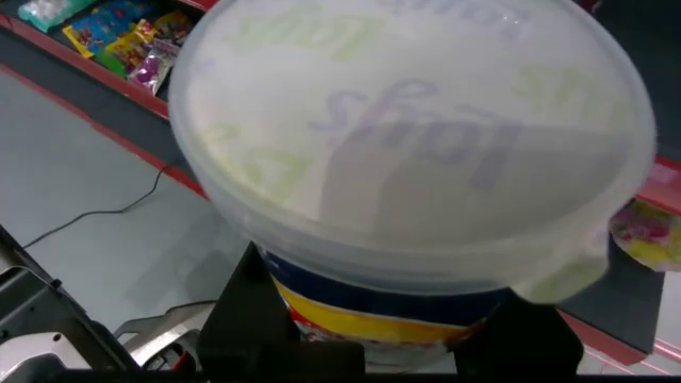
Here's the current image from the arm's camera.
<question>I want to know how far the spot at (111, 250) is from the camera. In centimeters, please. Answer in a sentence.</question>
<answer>The z-distance from the camera to the spot at (111, 250) is 124.3 cm.</answer>
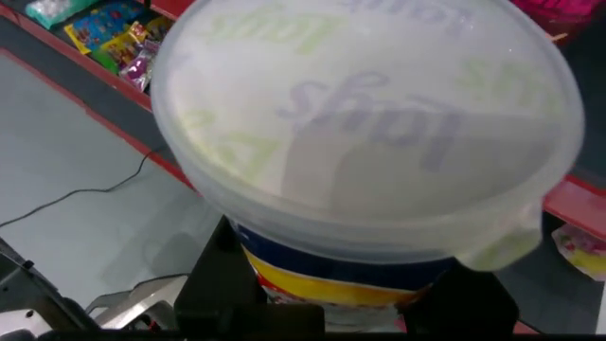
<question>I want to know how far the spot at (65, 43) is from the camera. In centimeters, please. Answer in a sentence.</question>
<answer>The z-distance from the camera to the spot at (65, 43) is 92.3 cm.</answer>
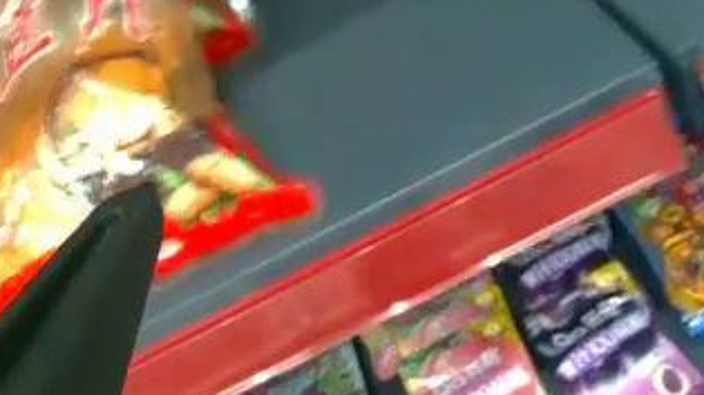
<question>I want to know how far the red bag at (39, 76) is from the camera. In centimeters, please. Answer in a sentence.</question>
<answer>The z-distance from the camera to the red bag at (39, 76) is 33.9 cm.</answer>
